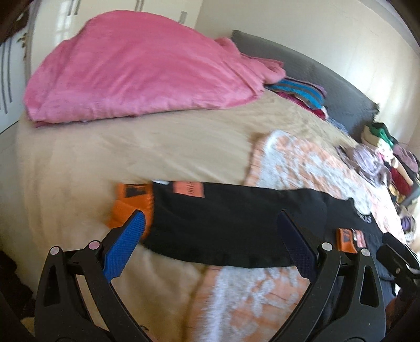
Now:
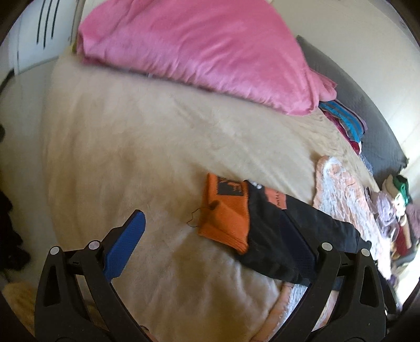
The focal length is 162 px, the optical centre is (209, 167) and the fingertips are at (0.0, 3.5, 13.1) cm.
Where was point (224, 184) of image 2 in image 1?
[131, 188]
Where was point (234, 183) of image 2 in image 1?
[139, 186]
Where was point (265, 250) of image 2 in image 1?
[168, 234]
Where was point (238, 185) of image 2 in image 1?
[143, 186]
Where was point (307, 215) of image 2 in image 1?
[235, 195]
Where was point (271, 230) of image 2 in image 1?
[179, 217]
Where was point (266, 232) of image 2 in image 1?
[171, 220]
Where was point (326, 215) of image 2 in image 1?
[264, 189]
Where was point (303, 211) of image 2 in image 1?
[229, 193]
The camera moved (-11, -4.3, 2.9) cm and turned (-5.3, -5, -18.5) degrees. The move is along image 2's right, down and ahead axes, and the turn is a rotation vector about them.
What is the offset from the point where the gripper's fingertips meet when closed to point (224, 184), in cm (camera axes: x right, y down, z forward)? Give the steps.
Same point in image 1: (131, 188)
Lens distortion: too large to triangulate
Estimated depth ≈ 18.8 cm
Right of the camera = (x - centre x) × depth / focal length = (224 - 209) × 18.8 / 162 = 1.7 cm
Down from the camera = (y - centre y) × depth / focal length = (184 - 167) × 18.8 / 162 = 2.0 cm
From the fingertips = (right, down, depth) - fingertips = (1.7, 2.0, 18.8) - (0.0, 3.5, 13.1) = (1.7, -1.5, 5.7) cm
Would closing now pinch that exact spot? no
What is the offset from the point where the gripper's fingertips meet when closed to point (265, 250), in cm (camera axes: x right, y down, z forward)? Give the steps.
Same point in image 1: (168, 234)
Lens distortion: too large to triangulate
Estimated depth ≈ 15.3 cm
Right of the camera ≈ 6.1 cm
Down from the camera ≈ 9.0 cm
From the fingertips = (right, down, depth) - fingertips = (6.1, 9.0, 15.3) - (0.0, 3.5, 13.1) = (6.1, 5.5, 2.2) cm
Would closing now pinch that exact spot? no
